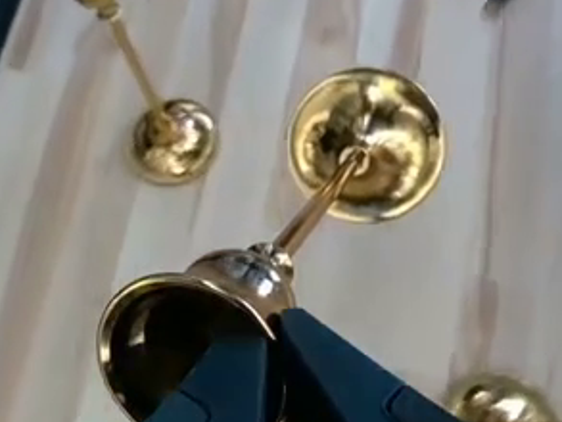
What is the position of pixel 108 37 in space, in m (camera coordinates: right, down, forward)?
(-0.136, -0.136, 0.484)

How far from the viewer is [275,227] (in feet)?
1.380

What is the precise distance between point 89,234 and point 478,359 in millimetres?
266

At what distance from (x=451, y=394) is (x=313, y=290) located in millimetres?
103

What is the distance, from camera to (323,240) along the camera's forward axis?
1.362 ft

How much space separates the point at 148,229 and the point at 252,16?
0.184m

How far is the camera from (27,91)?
47.1 centimetres

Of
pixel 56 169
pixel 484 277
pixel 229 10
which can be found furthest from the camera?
pixel 229 10

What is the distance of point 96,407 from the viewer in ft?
1.263

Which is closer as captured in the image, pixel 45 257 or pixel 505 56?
pixel 45 257

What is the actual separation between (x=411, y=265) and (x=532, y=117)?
13.3 centimetres

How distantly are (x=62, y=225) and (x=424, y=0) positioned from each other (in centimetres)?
31.1

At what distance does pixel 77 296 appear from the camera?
0.411 m

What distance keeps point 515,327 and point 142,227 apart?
247mm

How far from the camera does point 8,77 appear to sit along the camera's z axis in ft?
1.567

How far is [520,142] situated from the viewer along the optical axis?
431 mm

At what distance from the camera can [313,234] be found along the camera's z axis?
41.7 cm

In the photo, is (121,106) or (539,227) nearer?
(539,227)

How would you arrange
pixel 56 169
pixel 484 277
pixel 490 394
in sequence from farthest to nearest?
pixel 56 169 → pixel 484 277 → pixel 490 394

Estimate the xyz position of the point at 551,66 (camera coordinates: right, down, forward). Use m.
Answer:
(0.184, -0.099, 0.449)

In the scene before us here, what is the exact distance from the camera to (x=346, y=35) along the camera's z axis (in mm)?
470

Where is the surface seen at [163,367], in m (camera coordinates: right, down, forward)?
(-0.023, 0.030, 0.117)

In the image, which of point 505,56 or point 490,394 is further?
point 505,56
